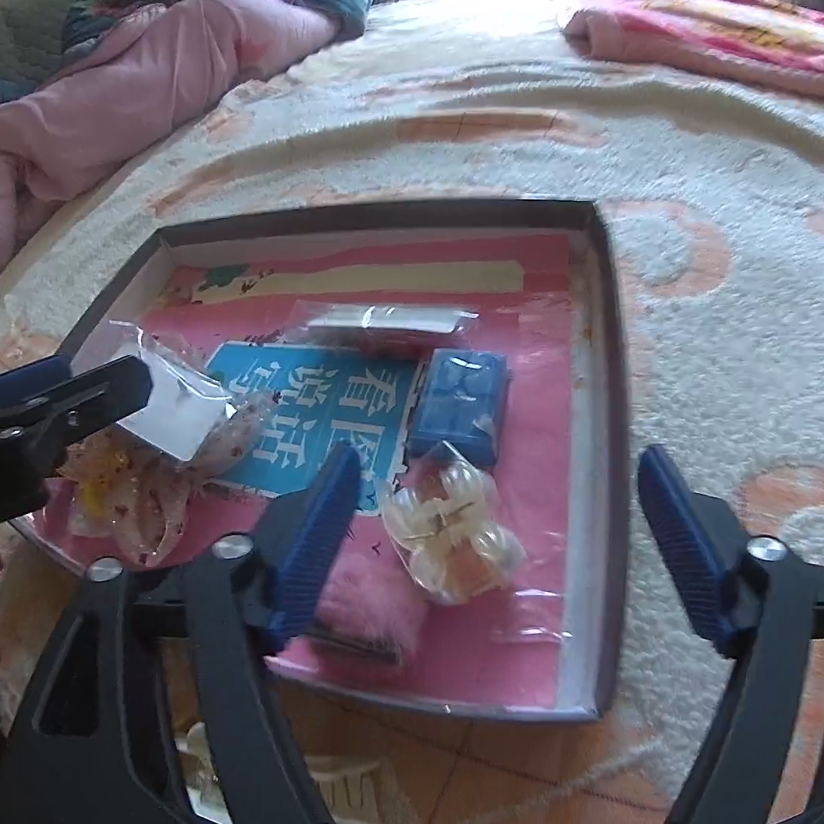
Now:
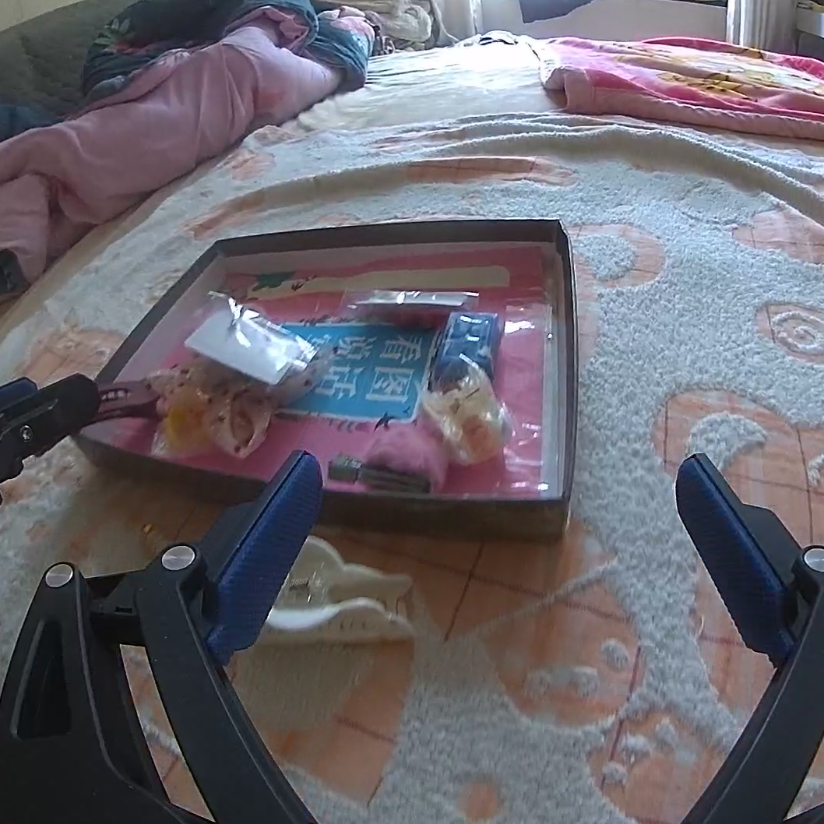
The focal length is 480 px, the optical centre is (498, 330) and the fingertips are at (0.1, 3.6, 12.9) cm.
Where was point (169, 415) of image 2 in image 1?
[82, 481]
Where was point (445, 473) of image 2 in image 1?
[419, 636]
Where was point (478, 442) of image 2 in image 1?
[471, 578]
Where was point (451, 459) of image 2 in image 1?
[429, 604]
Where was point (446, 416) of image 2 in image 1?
[422, 544]
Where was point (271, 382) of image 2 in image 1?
[182, 459]
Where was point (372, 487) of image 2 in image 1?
[313, 655]
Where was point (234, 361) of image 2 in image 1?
[138, 426]
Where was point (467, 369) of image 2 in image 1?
[456, 461]
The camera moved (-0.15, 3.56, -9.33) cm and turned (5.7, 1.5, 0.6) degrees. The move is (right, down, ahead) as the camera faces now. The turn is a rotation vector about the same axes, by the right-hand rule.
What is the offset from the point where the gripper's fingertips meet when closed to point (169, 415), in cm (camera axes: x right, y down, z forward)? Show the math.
In image 1: (82, 481)
Lens distortion: too large to triangulate
Estimated depth: about 23.8 cm
Right of the camera: about -20.0 cm
Down from the camera: about 5.2 cm
From the fingertips = (right, down, depth) - fingertips = (-20.0, 5.2, 23.8) - (0.1, 3.6, 12.9) = (-20.1, 1.6, 10.9) cm
Would the fingertips close on that exact spot? no
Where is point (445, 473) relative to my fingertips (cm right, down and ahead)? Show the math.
In image 1: (419, 636)
Lens distortion: too large to triangulate
Estimated depth: about 19.7 cm
Right of the camera: about -2.3 cm
Down from the camera: about 6.1 cm
From the fingertips = (right, down, depth) - fingertips = (-2.3, 6.1, 19.7) - (0.1, 3.6, 12.9) = (-2.4, 2.5, 6.8) cm
Would the fingertips close on that exact spot? no
